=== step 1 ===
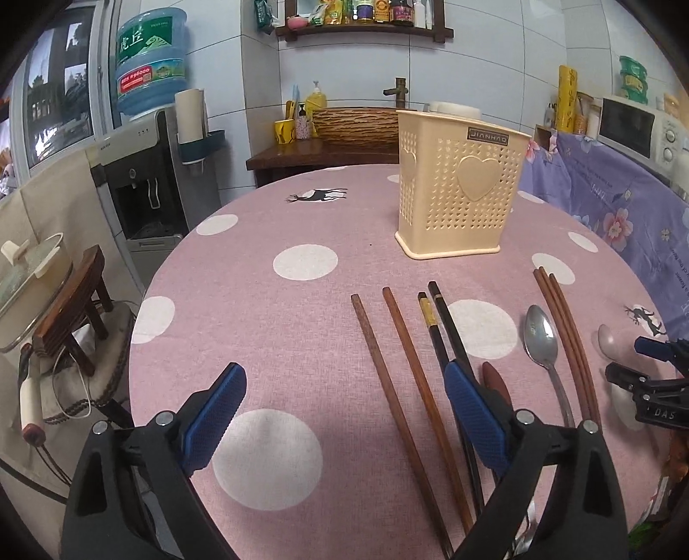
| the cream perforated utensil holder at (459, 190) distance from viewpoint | 23.1 centimetres |
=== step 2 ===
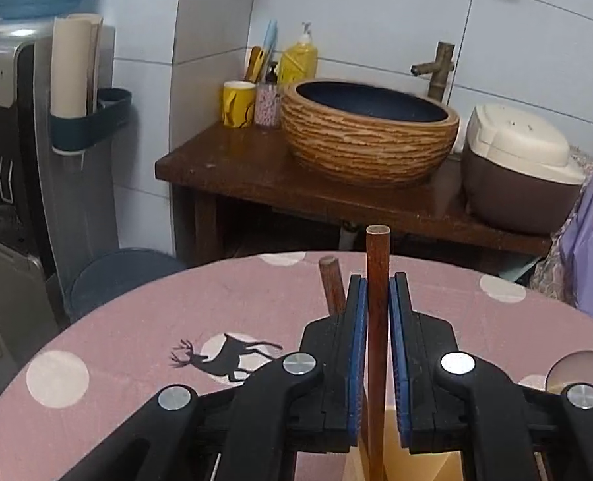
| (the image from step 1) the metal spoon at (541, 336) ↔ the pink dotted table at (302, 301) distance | 21.1 centimetres |
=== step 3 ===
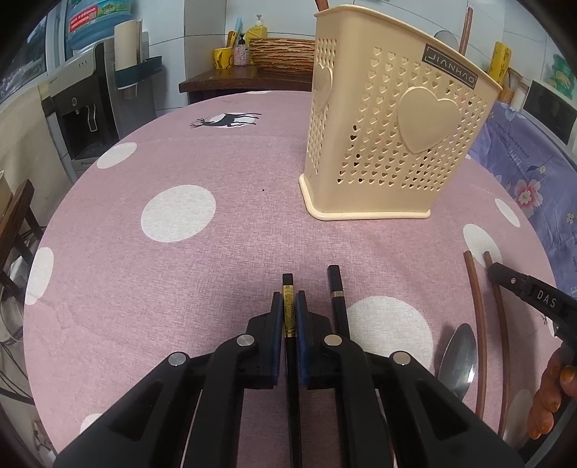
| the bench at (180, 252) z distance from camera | 14.5 centimetres |
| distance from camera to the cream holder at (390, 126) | 11.2 centimetres |
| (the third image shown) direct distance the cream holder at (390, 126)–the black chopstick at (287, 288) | 11.7 centimetres |
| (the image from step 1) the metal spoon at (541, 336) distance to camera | 17.1 centimetres |
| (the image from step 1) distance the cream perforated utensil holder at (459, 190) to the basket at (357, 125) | 63.2 centimetres |
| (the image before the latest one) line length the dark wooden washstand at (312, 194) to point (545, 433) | 66.9 centimetres |
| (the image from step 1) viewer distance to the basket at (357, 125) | 70.7 centimetres |
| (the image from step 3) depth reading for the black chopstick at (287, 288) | 12.8 centimetres |
